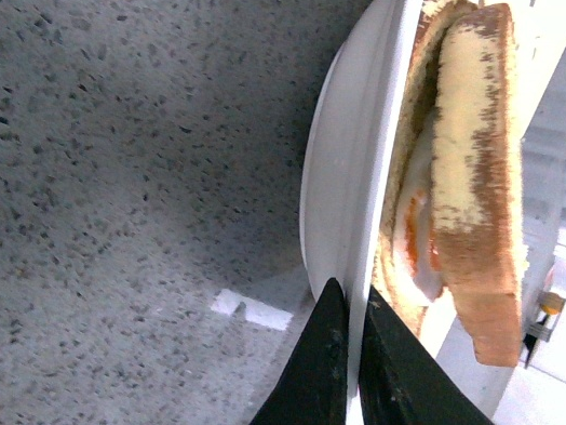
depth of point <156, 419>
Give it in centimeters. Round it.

16 centimeters

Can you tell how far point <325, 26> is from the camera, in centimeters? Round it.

16 centimeters

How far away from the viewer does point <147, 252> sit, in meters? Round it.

0.13 meters

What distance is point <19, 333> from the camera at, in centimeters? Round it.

11 centimeters

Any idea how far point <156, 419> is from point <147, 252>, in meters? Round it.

0.07 meters

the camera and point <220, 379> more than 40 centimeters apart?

No

